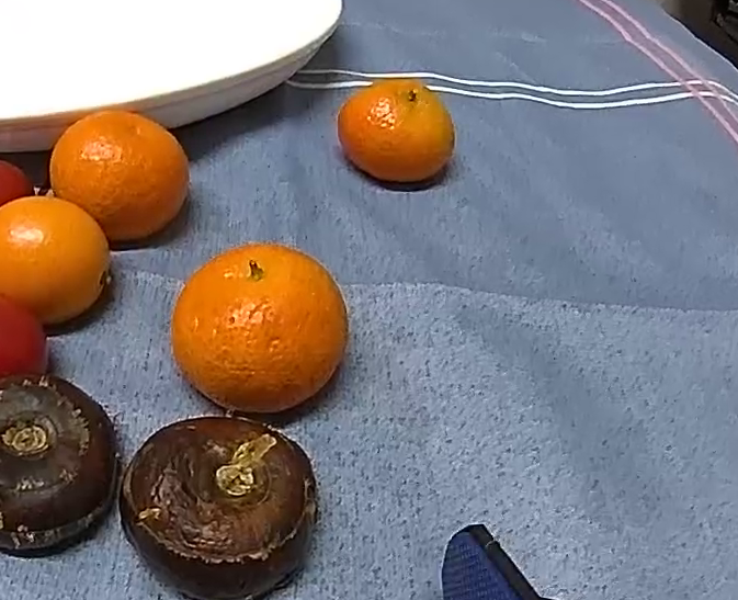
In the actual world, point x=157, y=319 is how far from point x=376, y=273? 0.069 meters
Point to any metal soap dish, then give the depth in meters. Not visible
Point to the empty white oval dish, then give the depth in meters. x=83, y=35, 0.330 meters
